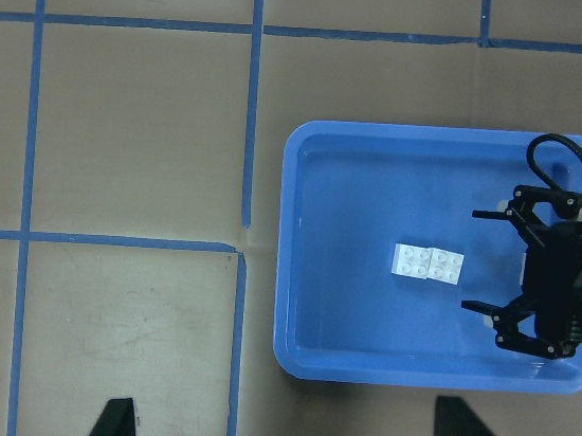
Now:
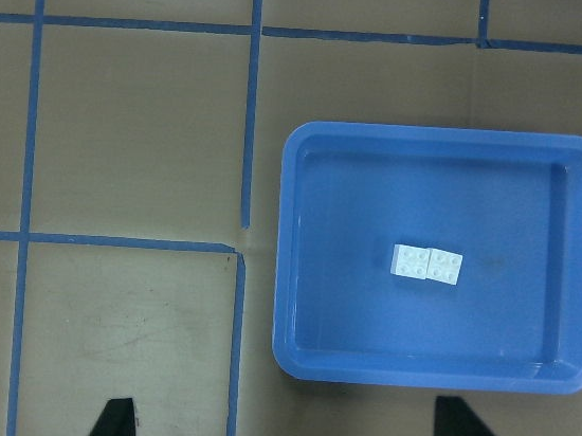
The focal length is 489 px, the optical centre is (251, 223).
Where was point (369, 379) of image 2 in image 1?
[370, 379]
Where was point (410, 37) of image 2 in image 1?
[411, 36]
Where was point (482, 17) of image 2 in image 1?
[483, 16]
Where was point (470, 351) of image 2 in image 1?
[471, 351]
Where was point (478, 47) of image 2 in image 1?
[480, 46]
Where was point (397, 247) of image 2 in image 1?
[398, 246]
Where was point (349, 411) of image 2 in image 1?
[350, 410]
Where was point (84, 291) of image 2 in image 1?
[84, 290]
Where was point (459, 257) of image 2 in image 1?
[460, 257]
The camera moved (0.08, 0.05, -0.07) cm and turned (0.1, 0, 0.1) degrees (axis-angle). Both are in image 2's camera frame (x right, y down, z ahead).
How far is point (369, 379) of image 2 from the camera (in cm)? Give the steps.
In image 1: (370, 379)
Lens distortion: small
Without the rotation = (370, 379) rotated by (-0.1, 0, -0.1) degrees = (370, 380)
Parallax in x = 370 - 369 = 1 px, too small to triangulate
Depth: about 50.4 cm
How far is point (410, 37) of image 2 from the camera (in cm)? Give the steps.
In image 1: (411, 36)
Lens distortion: small
Without the rotation = (411, 36) rotated by (-0.1, 0, -0.1) degrees = (411, 37)
Parallax in x = 411 - 410 = 1 px, too small to triangulate
Depth: about 53.4 cm
